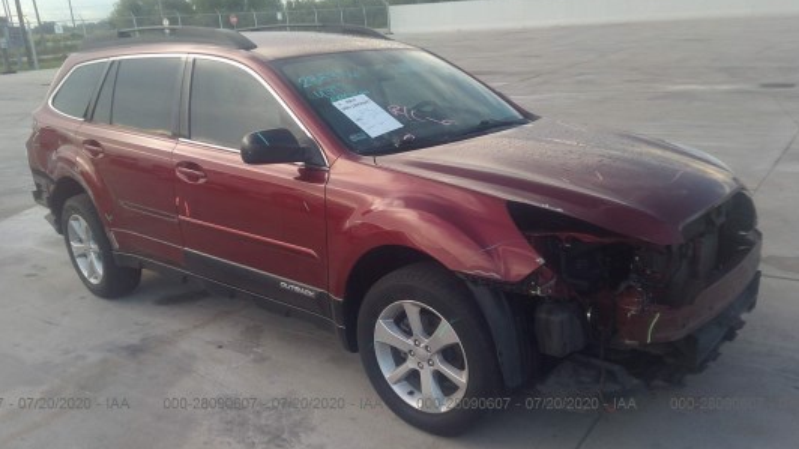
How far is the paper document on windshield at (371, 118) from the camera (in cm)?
374.4
